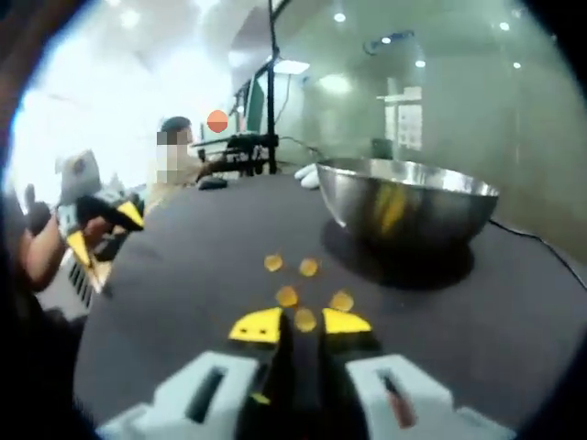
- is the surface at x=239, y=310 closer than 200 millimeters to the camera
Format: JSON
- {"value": true}
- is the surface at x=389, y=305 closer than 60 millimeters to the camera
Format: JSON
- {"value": false}
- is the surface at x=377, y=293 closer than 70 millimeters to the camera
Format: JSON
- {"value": false}
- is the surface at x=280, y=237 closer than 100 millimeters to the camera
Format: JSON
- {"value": false}
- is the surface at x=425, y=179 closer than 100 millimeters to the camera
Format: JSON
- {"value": false}
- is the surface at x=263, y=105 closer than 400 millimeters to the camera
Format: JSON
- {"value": false}
